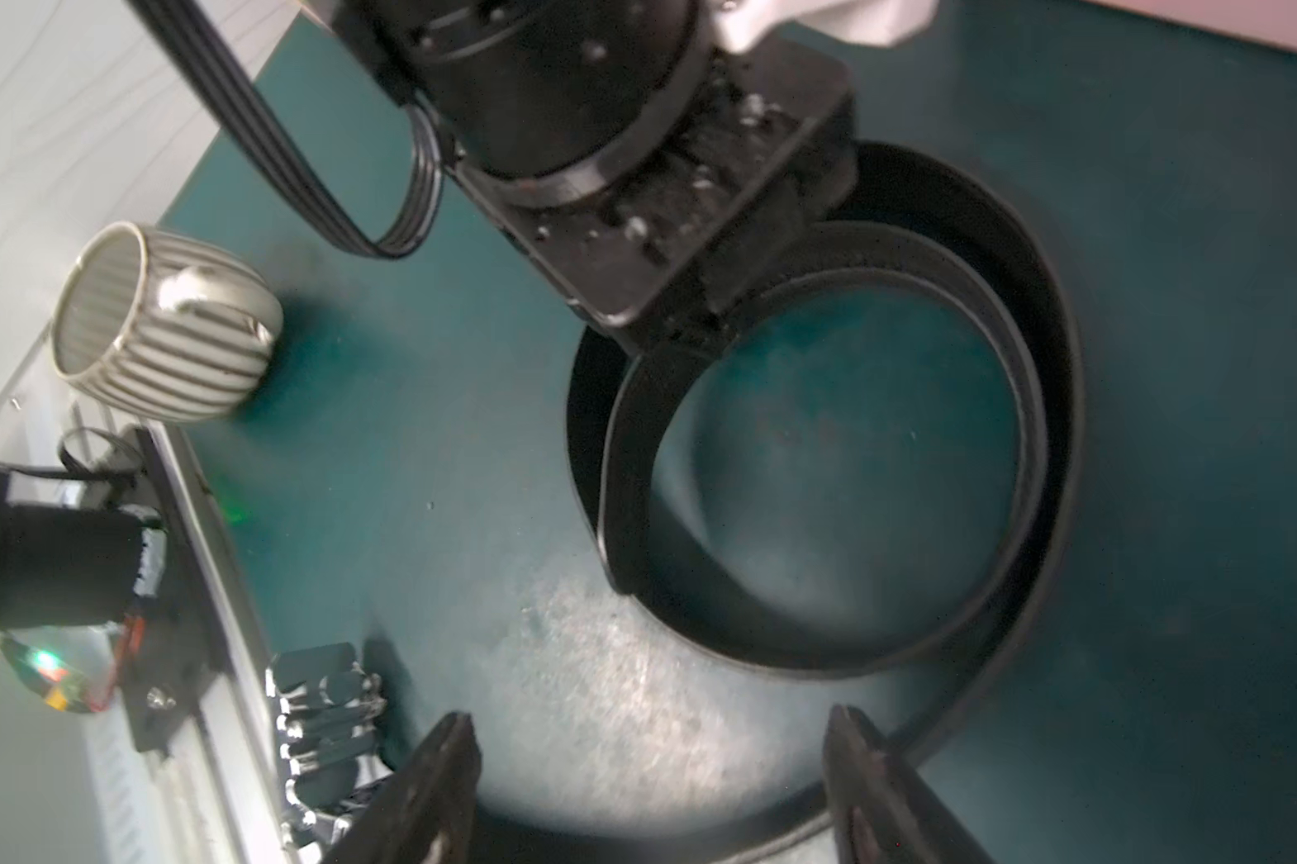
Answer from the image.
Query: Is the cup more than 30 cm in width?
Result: No
